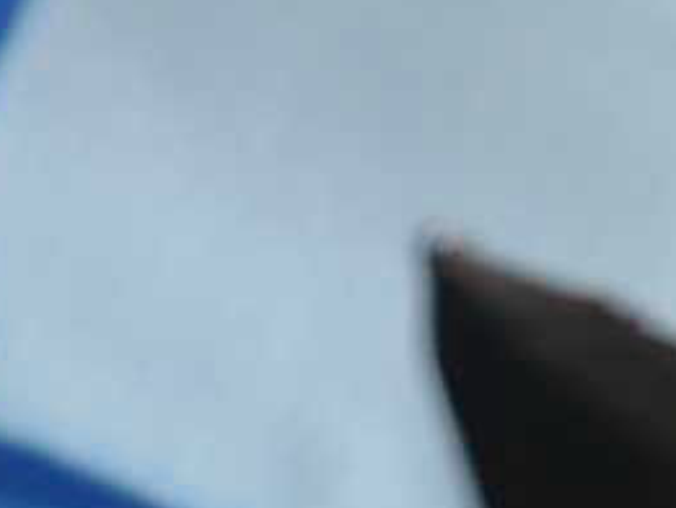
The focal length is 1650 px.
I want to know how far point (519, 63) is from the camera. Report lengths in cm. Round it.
It's 32 centimeters away.

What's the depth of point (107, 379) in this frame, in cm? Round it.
Somewhere near 29 centimeters.

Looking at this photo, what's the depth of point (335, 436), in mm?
I'd say 285 millimeters.

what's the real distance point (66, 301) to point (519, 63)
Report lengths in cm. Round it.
It comes to 10 centimeters.

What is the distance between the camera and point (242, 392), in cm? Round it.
Its depth is about 29 centimeters.

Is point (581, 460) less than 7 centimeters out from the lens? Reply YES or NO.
NO.

